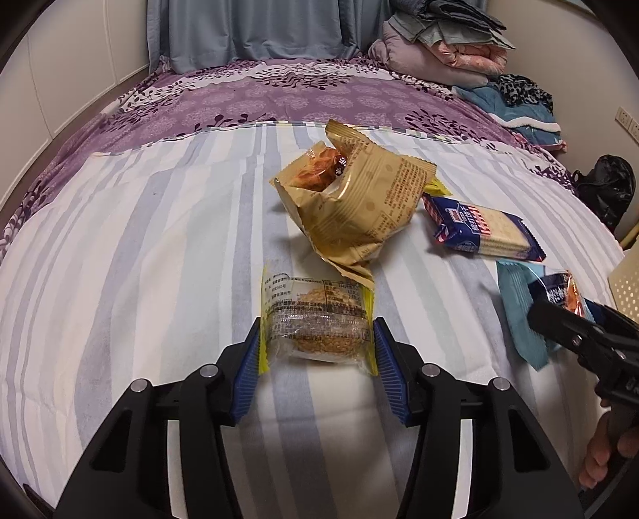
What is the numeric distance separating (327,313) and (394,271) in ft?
0.22

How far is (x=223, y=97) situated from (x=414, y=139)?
51.7cm

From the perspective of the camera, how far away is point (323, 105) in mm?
531

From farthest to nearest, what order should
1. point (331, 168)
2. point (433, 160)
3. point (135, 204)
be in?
point (433, 160) → point (135, 204) → point (331, 168)

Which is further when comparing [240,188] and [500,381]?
[240,188]

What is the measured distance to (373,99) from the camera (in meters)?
0.60

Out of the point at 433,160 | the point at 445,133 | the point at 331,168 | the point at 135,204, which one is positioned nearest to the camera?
the point at 331,168

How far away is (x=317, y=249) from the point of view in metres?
0.14

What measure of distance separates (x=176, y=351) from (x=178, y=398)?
6.2 centimetres

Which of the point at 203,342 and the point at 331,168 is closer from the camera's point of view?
the point at 203,342

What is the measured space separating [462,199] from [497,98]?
114.0 centimetres

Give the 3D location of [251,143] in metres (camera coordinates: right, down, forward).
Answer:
(-0.115, -0.196, 0.376)

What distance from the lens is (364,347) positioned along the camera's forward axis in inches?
4.48

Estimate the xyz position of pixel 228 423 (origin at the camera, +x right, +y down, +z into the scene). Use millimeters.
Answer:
(-29, 52, 62)

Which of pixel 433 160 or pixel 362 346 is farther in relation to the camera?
pixel 433 160

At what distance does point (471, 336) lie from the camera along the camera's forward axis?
131 millimetres

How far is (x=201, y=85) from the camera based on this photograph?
641 millimetres

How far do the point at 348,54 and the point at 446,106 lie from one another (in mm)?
625

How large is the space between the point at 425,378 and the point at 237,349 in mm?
72

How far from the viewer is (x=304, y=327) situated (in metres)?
0.11

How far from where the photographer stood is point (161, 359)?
0.11 metres

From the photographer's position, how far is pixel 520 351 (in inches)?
4.43

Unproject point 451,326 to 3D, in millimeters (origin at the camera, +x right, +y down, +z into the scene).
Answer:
(83, 42, 136)
